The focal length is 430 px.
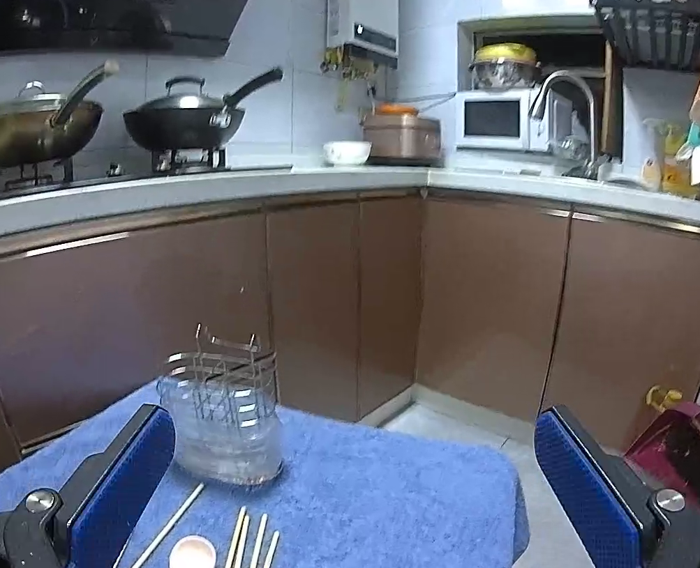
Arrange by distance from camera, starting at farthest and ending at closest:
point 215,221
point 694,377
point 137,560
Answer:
point 694,377
point 215,221
point 137,560

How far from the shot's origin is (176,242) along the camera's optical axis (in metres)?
0.693

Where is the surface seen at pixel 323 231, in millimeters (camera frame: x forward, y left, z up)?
(969, 60, 120)

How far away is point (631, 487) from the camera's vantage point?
0.233ft

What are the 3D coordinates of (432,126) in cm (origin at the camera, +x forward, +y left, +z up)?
(158.9, -32.2, 62.0)

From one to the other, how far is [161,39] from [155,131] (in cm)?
38.8

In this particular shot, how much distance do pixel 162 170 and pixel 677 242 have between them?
1.241 m

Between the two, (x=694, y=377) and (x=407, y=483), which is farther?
(x=694, y=377)

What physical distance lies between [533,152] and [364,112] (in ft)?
2.505

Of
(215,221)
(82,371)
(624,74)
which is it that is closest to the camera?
(82,371)

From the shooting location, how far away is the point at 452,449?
53.4 cm

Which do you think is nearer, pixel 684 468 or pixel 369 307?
pixel 684 468

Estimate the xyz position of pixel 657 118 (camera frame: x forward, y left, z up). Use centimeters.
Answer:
(114.7, -108.5, 59.1)

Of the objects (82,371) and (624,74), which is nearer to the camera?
(82,371)

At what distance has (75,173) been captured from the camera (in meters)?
0.982

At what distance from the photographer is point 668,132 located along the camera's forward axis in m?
1.103

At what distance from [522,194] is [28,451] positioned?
123.7 centimetres

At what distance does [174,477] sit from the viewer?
465mm

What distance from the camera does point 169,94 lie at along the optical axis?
0.958m

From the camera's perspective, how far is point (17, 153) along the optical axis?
2.021 feet

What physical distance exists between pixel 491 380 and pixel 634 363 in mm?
446

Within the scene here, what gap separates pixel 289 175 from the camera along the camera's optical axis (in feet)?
2.770

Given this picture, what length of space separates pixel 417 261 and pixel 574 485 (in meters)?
1.237
